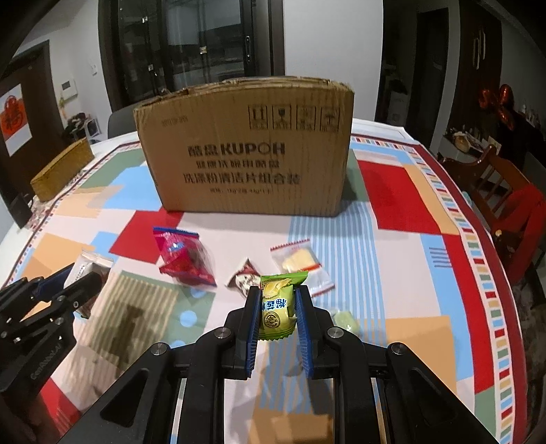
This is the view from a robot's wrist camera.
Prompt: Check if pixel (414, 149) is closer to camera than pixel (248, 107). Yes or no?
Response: no

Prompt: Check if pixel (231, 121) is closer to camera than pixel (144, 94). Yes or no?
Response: yes

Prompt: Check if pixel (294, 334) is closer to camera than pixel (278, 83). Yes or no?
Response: yes

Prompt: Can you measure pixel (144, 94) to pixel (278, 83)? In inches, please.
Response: 74.2 inches or so.

